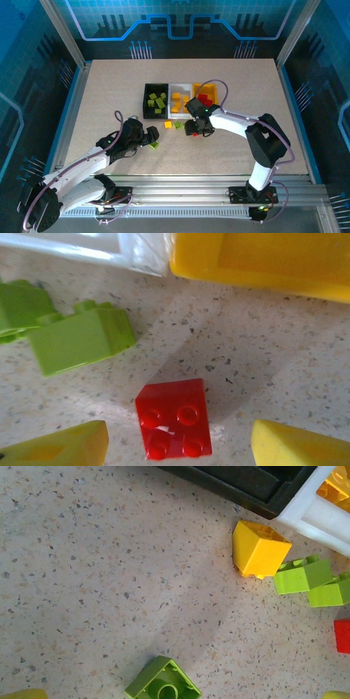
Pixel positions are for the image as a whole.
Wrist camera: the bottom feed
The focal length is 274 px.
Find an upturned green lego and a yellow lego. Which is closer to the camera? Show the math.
Upturned green lego: pixel (163, 694), depth ≈ 16.7 cm
Yellow lego: pixel (260, 548), depth ≈ 19.2 cm
Compare the depths: 16.7 < 19.2
Closer: upturned green lego
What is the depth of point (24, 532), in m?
0.151
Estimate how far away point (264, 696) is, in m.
0.219
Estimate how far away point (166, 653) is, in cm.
18.4
